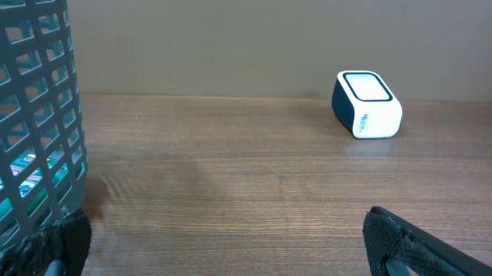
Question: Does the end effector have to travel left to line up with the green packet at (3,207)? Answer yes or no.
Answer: Yes

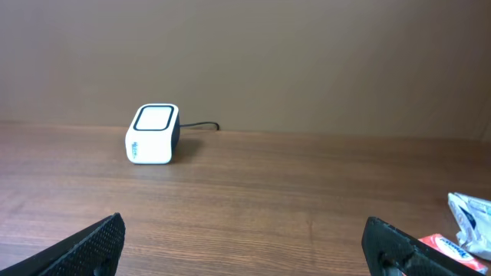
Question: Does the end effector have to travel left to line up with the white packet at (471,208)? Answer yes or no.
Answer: No

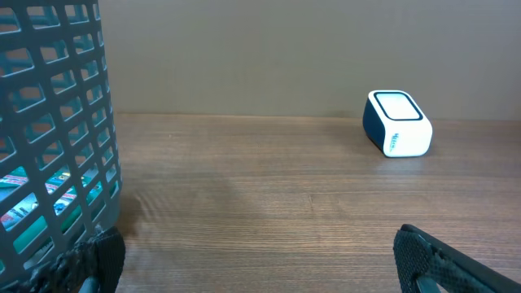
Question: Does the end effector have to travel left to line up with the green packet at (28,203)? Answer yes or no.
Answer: Yes

